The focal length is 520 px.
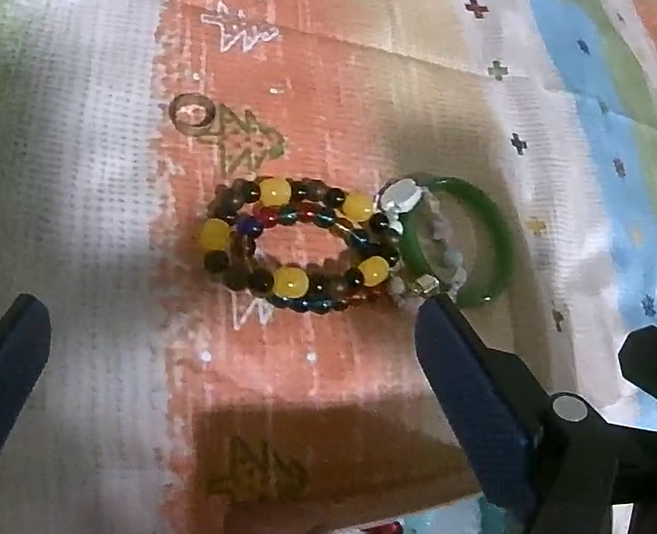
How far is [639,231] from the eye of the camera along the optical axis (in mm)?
376

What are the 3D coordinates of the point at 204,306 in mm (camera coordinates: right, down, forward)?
(-47, 16, 197)

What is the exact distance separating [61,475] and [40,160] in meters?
0.124

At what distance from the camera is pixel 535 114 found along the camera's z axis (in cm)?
34.1

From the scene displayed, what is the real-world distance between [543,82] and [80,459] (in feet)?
1.266

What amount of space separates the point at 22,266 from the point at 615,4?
0.710 metres

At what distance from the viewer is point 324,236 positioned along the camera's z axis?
234mm

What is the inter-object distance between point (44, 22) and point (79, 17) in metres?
0.018

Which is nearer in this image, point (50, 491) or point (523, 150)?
point (50, 491)

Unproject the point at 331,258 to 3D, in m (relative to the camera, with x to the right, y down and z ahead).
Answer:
(0.001, -0.004, 0.233)

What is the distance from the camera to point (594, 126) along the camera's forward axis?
1.247 feet

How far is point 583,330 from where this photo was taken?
0.983ft

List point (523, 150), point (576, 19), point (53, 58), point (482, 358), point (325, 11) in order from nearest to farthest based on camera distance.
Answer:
point (482, 358)
point (53, 58)
point (325, 11)
point (523, 150)
point (576, 19)

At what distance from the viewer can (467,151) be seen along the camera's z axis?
0.980 feet

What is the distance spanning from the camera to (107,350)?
17.4cm

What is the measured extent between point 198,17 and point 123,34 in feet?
0.140

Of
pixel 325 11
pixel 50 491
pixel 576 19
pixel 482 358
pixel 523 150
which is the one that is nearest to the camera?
pixel 482 358

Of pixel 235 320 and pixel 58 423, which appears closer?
pixel 58 423

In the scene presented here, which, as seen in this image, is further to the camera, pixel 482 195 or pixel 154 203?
pixel 482 195

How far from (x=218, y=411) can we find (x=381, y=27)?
24.3 centimetres

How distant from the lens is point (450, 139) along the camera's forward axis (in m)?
0.294

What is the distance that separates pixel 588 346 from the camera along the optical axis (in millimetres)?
297

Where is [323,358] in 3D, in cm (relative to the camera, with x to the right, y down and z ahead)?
(-0.1, 3.9, 21.5)
